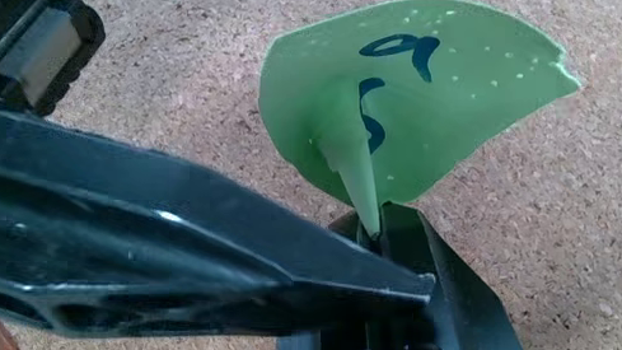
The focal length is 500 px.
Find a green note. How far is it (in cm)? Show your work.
Position in the image: (415, 85)
Edges: (291, 162), (499, 11)
Size in the image = √((499 - 291)² + (162 - 11)²) = 257 px
Real size ≈ 4.9 cm
Depth = focal length × real size / size in the image = 500 × 4.9 / 257 = 9.5 cm
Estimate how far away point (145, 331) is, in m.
0.07
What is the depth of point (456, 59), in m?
0.09
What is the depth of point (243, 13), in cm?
19.9
